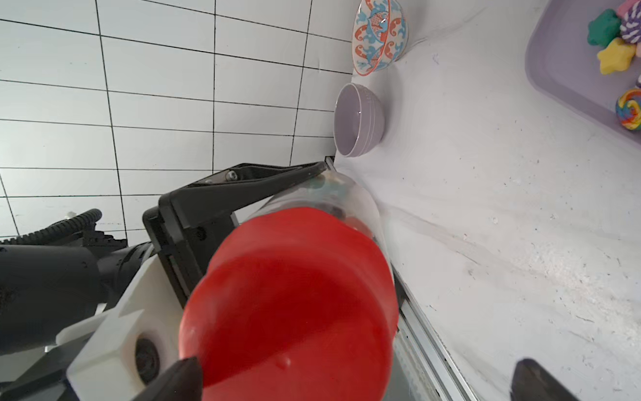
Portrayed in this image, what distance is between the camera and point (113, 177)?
26.85 inches

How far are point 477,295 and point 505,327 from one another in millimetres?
44

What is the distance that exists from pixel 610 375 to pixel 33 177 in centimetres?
85.7

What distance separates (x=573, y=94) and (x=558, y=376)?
231 mm

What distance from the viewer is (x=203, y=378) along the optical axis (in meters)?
0.097

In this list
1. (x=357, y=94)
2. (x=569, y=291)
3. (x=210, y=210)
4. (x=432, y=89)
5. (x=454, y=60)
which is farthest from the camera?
(x=357, y=94)

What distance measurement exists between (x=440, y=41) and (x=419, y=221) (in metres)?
0.232

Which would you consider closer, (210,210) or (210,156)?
(210,210)

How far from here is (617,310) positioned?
22.9 centimetres

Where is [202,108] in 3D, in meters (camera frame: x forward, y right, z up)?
(0.660, -0.225, 0.167)

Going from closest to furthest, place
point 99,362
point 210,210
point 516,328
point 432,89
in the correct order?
point 99,362 → point 210,210 → point 516,328 → point 432,89

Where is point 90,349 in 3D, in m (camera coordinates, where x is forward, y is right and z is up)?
(0.136, -0.086, -0.052)

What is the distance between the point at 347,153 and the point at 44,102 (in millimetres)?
505

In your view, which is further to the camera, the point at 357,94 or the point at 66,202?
the point at 66,202

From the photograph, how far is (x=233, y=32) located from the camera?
0.606 meters

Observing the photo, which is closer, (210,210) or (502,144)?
(210,210)

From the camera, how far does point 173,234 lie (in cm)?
20.1

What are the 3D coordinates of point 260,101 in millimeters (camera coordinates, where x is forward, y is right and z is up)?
(683, -119, 190)

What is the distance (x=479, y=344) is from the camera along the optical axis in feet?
1.189

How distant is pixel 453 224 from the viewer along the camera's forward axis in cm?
39.6

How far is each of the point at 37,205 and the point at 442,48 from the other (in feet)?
2.483

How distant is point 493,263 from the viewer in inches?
13.35

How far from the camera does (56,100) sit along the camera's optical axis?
0.590 metres
